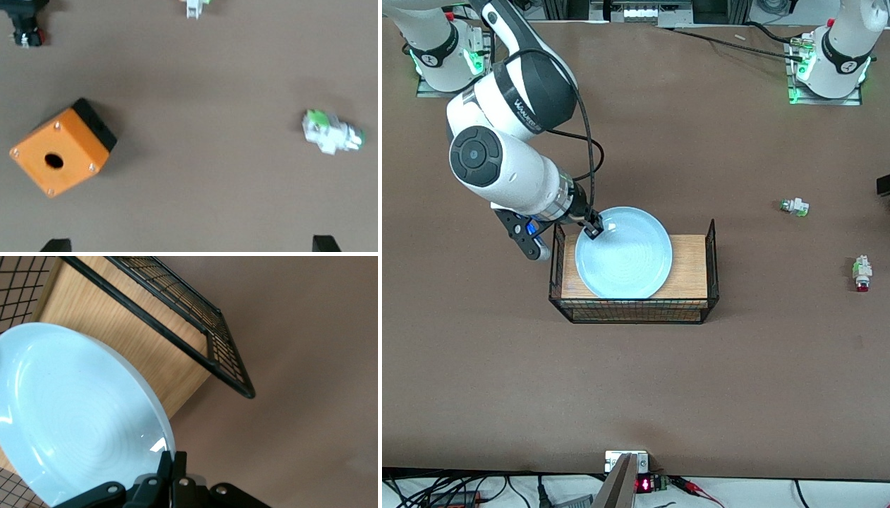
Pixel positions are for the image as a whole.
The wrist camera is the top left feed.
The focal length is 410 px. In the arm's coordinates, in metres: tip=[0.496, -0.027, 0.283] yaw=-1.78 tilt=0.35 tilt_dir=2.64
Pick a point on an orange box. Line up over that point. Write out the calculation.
Orange box: at (62, 148)
Spot straight below the gripper: (239, 36)
Gap right in the image ≈ -0.185 m
Gap up in the image ≈ -0.106 m
Image right, in the arm's axes = (cos(yaw), sin(yaw)) = (cos(-1.78), sin(-1.78)) = (-0.208, -0.978)
Image up, in the arm's axes = (-sin(yaw), cos(yaw)) = (0.978, -0.208)
Move = gap right * image right + gap up * image up = -0.185 * (-0.208, -0.978) + (-0.106) * (0.978, -0.208) = (-0.065, 0.203) m
Goal = tip + move = (0.496, -0.027) + (-0.065, 0.203) = (0.431, 0.176) m
Length of the move = sqrt((-0.065)^2 + 0.203^2) = 0.213 m
Lined up before moving (within 0.02 m)? 0.213 >= 0.02, so no
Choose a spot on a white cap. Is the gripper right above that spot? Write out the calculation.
White cap: at (19, 4)
Spot straight below the gripper: (239, 36)
Gap right in the image ≈ -0.219 m
Gap up in the image ≈ 0.040 m
Image right, in the arm's axes = (cos(yaw), sin(yaw)) = (cos(-1.78), sin(-1.78)) = (-0.208, -0.978)
Image up, in the arm's axes = (-sin(yaw), cos(yaw)) = (0.978, -0.208)
Move = gap right * image right + gap up * image up = -0.219 * (-0.208, -0.978) + 0.040 * (0.978, -0.208) = (0.085, 0.206) m
Goal = tip + move = (0.496, -0.027) + (0.085, 0.206) = (0.581, 0.179) m
Length of the move = sqrt(0.085^2 + 0.206^2) = 0.223 m
Lined up (within 0.02 m)? 0.223 >= 0.02, so no
